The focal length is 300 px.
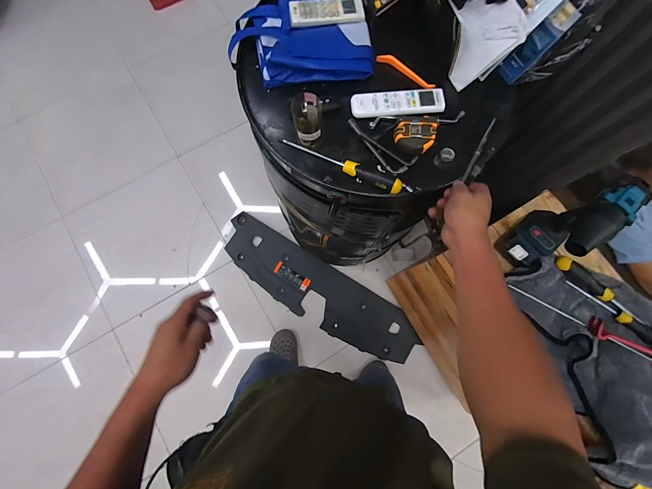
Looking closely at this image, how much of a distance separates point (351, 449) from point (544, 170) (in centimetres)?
80.1

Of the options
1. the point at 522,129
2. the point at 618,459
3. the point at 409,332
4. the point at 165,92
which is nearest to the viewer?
the point at 618,459

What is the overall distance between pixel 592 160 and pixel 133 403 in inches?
36.89

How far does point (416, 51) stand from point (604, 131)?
41.6cm

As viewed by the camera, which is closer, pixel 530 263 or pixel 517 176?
pixel 530 263

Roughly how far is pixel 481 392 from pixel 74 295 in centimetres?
210.1

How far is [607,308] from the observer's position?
0.630m

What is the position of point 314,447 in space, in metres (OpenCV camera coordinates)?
(-0.011, 0.200, 0.300)

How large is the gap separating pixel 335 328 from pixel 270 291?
1.117 ft

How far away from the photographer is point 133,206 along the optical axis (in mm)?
1516

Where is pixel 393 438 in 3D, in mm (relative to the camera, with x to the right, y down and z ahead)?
(73, 210, 329)

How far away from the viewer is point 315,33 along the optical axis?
0.605m

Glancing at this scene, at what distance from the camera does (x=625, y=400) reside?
56.6 cm

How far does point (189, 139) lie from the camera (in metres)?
1.882

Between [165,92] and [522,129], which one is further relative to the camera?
[165,92]

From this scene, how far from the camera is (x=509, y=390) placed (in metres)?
0.302

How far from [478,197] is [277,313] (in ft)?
3.604

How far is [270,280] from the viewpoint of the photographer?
1403 millimetres

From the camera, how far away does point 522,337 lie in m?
0.309

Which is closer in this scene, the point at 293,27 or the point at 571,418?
the point at 571,418

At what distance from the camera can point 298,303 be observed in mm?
1373

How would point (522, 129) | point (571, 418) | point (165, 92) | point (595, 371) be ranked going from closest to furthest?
point (571, 418)
point (595, 371)
point (522, 129)
point (165, 92)

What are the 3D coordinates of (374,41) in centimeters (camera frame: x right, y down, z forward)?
(10.2, -42.7, 64.0)
